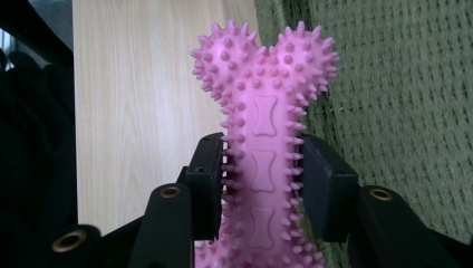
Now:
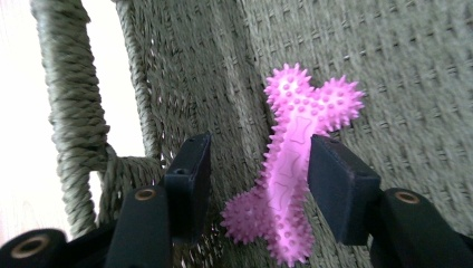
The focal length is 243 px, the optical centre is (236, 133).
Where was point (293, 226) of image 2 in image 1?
hidden
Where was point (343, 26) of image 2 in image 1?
[388, 82]
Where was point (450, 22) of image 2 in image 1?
[453, 90]
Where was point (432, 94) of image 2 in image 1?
[442, 132]
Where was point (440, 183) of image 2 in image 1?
[446, 189]
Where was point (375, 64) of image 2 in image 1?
[407, 109]
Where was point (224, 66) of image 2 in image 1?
hidden
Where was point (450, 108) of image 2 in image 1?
[452, 142]
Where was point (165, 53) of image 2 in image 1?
hidden
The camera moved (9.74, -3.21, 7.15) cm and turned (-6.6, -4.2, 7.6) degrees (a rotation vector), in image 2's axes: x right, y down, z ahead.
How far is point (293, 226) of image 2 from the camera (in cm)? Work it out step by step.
Match in image 1: hidden, so can't triangulate
Depth ≈ 12.8 cm
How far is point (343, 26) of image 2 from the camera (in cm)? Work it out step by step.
Match in image 1: (388, 82)
Lens distortion: small
With the camera's turn undone = (388, 82) rotated by (6.6, 4.2, -7.6) degrees = (410, 25)
Parallax in x = 410 - 343 = 67 px
Pixels from centre = 410 - 236 = 174 px
Depth = (focal length * move right - pixels from centre * move ahead) / parallax = (243 * 9.74 - 174 * 7.15) / 67 = (2366.82 - 1244.1) / 67 = 1122.72 / 67 = 16.8 cm
